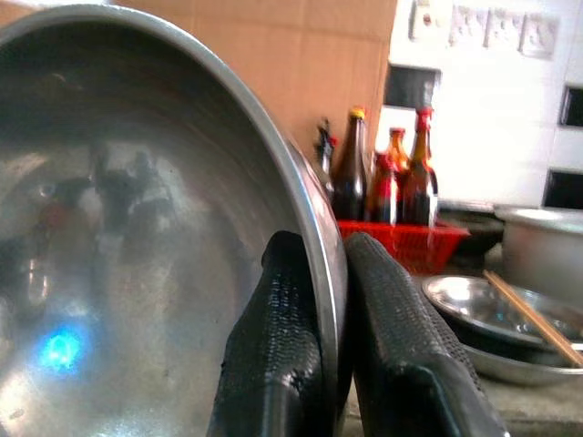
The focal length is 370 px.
<question>I want to know how far the surface at x=111, y=13 is from the camera. Measure in cm. Return JSON.</question>
<answer>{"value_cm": 7.9}</answer>
<question>I want to know how far the surface at x=54, y=377 is from the camera. Measure in cm. Return JSON.</question>
<answer>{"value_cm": 13.3}</answer>
<question>I want to know how far the surface at x=560, y=337 is from the camera. Measure in cm. Return JSON.</question>
<answer>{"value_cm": 30.4}</answer>
<question>I want to know how far the surface at x=11, y=279 is from the camera. Measure in cm. Return JSON.</question>
<answer>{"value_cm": 13.5}</answer>
